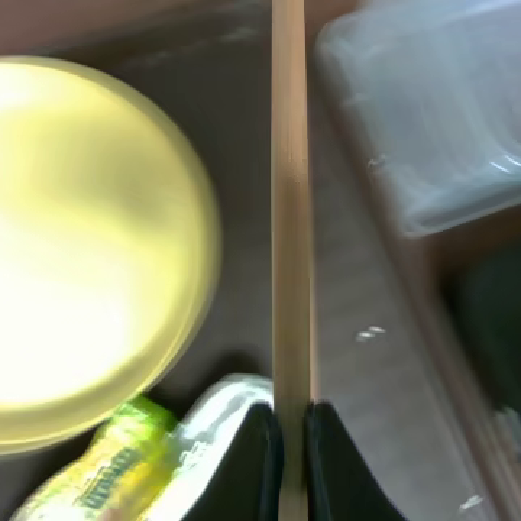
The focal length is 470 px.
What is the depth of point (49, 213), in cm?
23.9
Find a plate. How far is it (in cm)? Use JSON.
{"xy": [7, 248], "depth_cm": 23.3}
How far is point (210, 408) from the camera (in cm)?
21.9
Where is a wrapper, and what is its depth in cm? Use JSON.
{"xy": [107, 466], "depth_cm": 20.7}
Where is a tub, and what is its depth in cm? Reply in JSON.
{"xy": [513, 100], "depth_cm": 29.5}
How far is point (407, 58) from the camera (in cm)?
28.7
